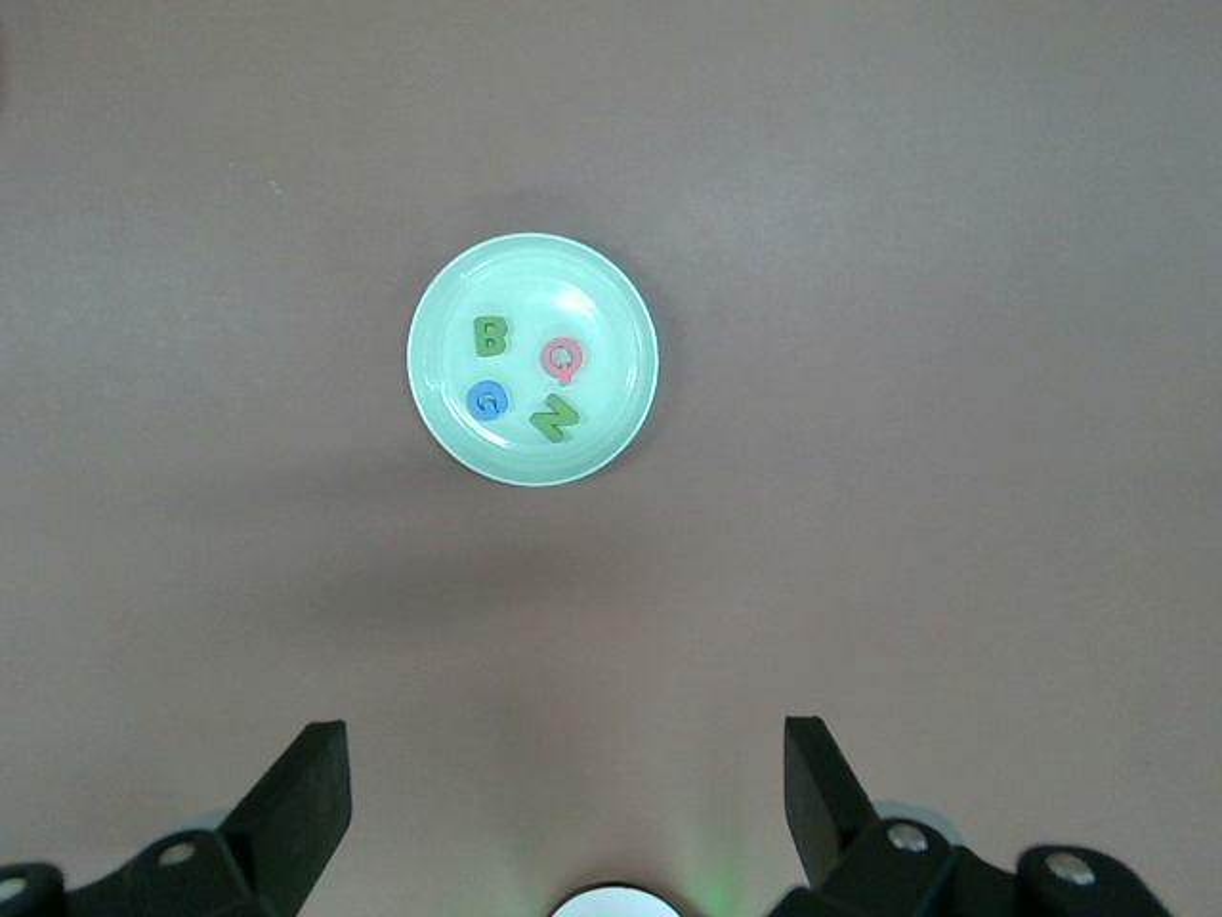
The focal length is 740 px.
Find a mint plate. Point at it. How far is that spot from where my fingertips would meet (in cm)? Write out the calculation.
Where the fingertips would meet: at (566, 730), depth ~ 16.4 cm
Mint plate: at (573, 287), depth ~ 59.1 cm
Forward = object depth - fingertip depth = 59.1 - 16.4 = 42.7 cm
Right of the fingertips ~ -2.2 cm
Down from the fingertips ~ -19.9 cm
Distance = sqrt(forward**2 + right**2 + down**2) = sqrt(42.7**2 + (-2.2)**2 + (-19.9)**2) = 47.2 cm
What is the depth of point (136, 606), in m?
0.650
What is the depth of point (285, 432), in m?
0.620
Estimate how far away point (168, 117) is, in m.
0.575
